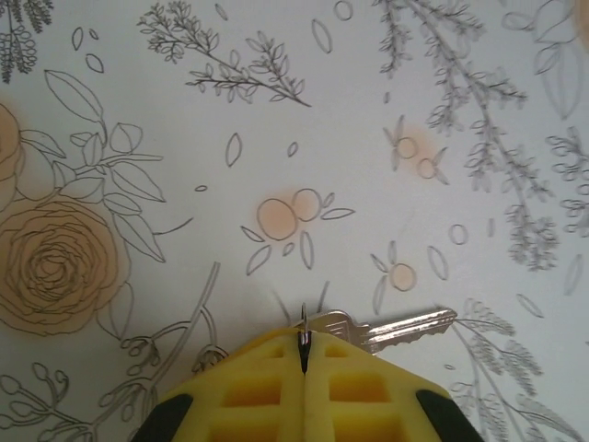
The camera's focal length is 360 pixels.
Input: the depth at the key at (398, 328)? [m]
Output: 0.110 metres
Input: the depth at the surface at (309, 52)? [m]
Output: 0.111 metres
Input: the depth at the surface at (151, 229)? [m]
Output: 0.103 metres
Input: the depth at the surface at (552, 241)? [m]
Output: 0.116 metres
Input: the depth at the surface at (167, 66)? [m]
Output: 0.106 metres
Input: the depth at the surface at (433, 357)? [m]
Output: 0.110 metres
Input: Give me the direct distance from the surface at (167, 66) to the key at (398, 328). [m]
Output: 0.105 metres
